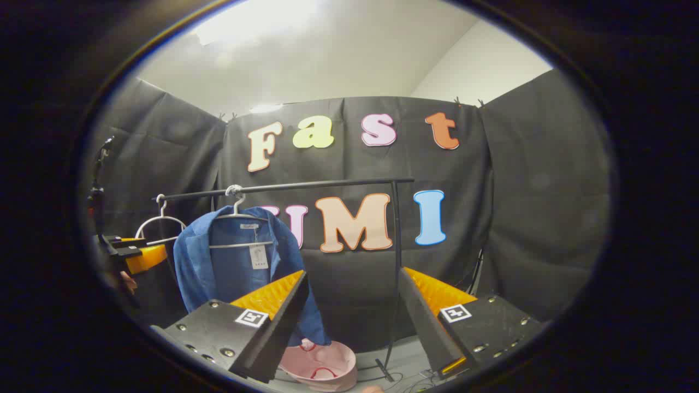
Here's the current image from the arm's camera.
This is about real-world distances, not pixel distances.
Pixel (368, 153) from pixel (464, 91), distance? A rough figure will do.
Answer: Pixel (368, 153) and pixel (464, 91) are 0.94 m apart.
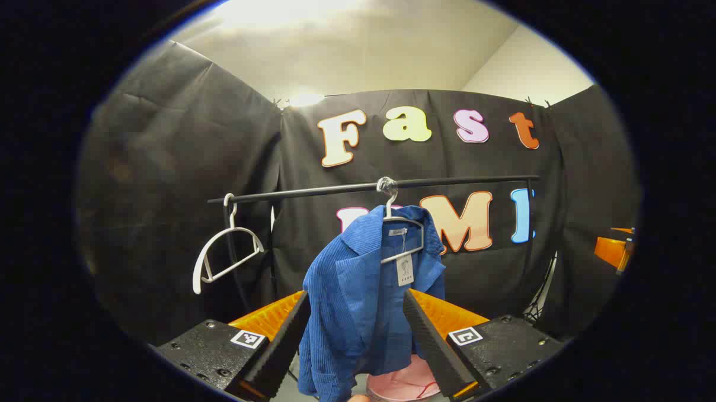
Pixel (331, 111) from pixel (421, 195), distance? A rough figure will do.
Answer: Pixel (331, 111) and pixel (421, 195) are 0.72 m apart.
